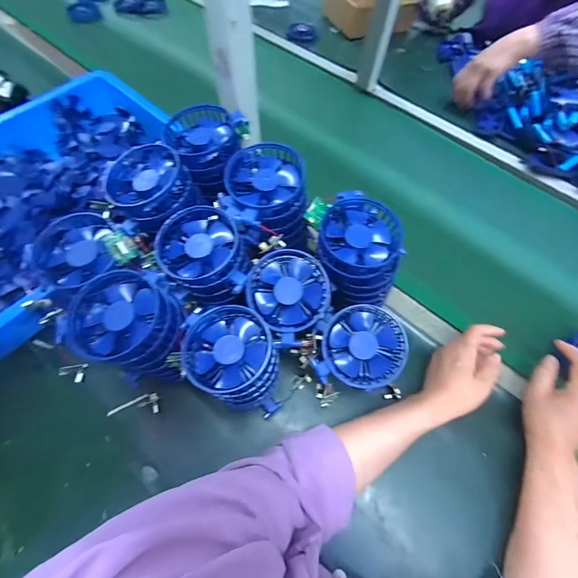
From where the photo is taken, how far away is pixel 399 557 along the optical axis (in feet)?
1.173

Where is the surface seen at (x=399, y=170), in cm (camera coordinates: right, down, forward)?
(23.2, -24.9, 65.4)

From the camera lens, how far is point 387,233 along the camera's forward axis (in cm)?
36.8

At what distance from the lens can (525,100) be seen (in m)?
0.664

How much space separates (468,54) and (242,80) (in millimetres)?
714

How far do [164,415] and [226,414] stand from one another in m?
0.082

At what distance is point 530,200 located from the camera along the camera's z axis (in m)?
0.585

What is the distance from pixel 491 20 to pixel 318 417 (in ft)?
3.279

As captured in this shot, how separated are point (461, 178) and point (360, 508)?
599 mm

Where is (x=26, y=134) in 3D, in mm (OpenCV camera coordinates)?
(-479, -283, 571)

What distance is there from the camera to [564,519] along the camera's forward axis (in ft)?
1.101

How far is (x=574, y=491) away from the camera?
0.347m

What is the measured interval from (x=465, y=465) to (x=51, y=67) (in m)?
1.163

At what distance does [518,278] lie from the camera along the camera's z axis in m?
0.527

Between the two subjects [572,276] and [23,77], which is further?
[23,77]

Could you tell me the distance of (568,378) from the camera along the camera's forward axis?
378mm

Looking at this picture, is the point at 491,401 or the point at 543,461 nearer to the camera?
the point at 543,461

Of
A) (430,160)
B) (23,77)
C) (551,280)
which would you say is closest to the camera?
(551,280)

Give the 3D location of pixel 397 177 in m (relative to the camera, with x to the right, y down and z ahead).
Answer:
(0.226, -0.231, 0.649)

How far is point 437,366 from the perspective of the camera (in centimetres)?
42.1

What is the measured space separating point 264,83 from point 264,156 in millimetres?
461

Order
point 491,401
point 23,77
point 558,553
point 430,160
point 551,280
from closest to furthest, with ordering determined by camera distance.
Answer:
1. point 558,553
2. point 491,401
3. point 551,280
4. point 430,160
5. point 23,77

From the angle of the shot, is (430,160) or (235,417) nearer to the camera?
(235,417)
